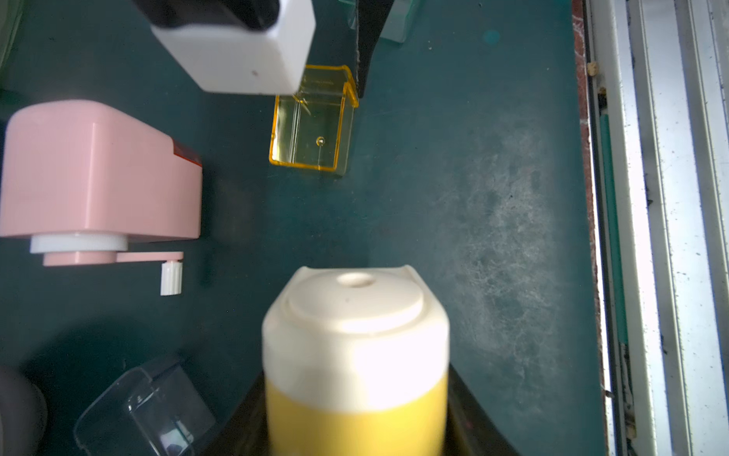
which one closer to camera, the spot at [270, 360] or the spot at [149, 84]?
the spot at [270, 360]
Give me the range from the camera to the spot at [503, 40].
0.18 m
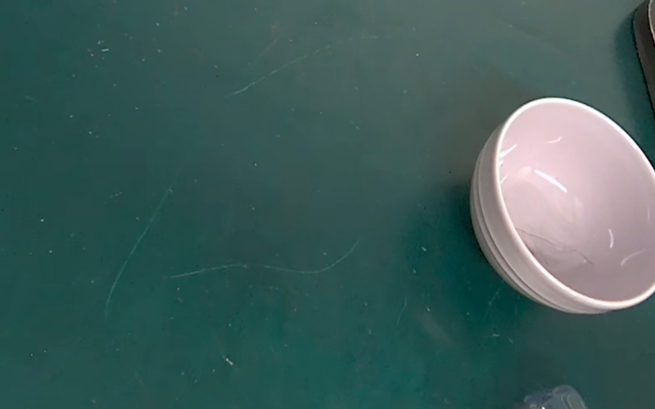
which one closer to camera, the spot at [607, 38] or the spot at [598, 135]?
the spot at [598, 135]
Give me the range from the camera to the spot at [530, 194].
0.36 m
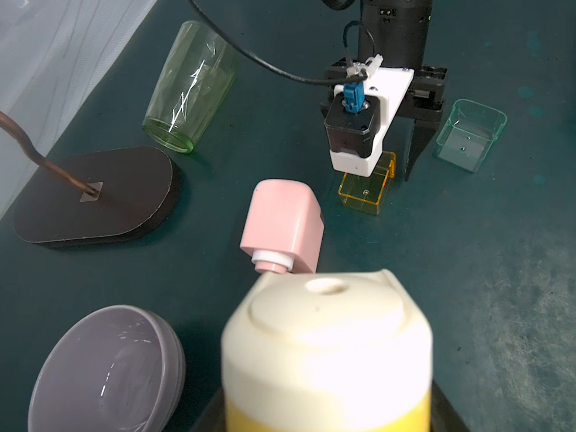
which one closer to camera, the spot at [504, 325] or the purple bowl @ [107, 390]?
the spot at [504, 325]
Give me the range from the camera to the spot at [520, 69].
0.32 m
